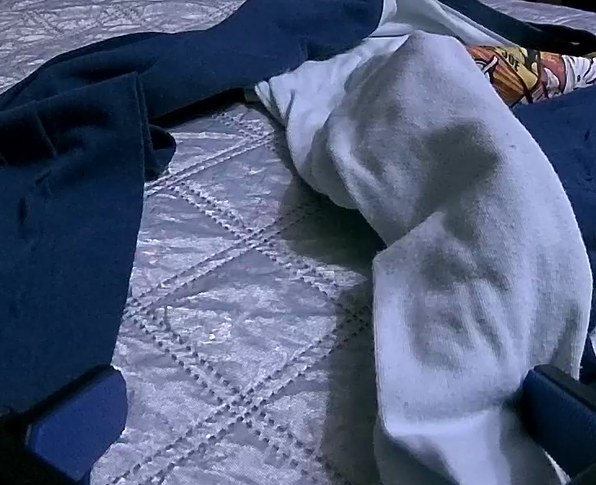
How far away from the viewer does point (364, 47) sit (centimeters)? roughly 30.9 centimeters
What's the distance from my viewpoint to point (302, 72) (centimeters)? roughly 28.0 centimeters
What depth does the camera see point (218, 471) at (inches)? roughly 5.0 inches
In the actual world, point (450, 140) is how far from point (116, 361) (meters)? roughly 0.108 meters
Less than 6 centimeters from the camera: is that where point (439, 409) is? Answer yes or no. no
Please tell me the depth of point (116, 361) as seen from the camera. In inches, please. roughly 5.9 inches
